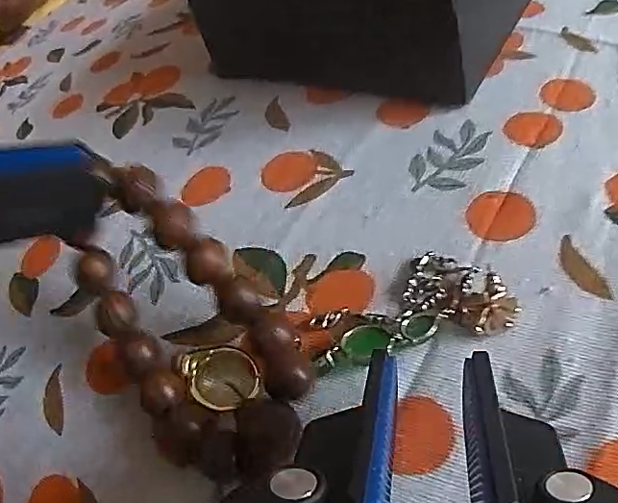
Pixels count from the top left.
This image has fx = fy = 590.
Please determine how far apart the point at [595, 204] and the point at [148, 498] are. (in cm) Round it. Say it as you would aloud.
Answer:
fifteen centimetres
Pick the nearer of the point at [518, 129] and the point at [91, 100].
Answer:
the point at [518, 129]
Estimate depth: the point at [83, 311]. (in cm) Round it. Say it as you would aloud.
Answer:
twenty centimetres
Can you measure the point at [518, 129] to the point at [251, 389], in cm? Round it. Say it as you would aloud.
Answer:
thirteen centimetres
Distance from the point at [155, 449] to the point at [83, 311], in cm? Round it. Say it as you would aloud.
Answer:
six centimetres
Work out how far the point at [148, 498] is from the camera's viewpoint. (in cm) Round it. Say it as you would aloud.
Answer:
fifteen centimetres
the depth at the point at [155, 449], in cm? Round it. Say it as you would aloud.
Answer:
fifteen centimetres
